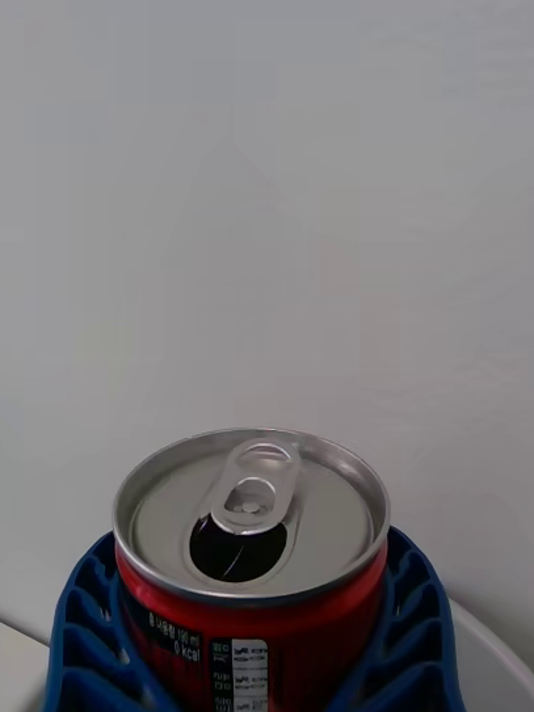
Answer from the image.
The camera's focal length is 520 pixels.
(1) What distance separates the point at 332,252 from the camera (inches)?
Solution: About 7.4 inches from the camera.
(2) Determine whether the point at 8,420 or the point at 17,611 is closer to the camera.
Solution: The point at 8,420 sits closer.
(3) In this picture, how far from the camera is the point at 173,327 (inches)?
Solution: Somewhere near 9.1 inches.
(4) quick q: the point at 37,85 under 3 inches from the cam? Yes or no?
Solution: No.
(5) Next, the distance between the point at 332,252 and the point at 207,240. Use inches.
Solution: Straight line: 2.0 inches.
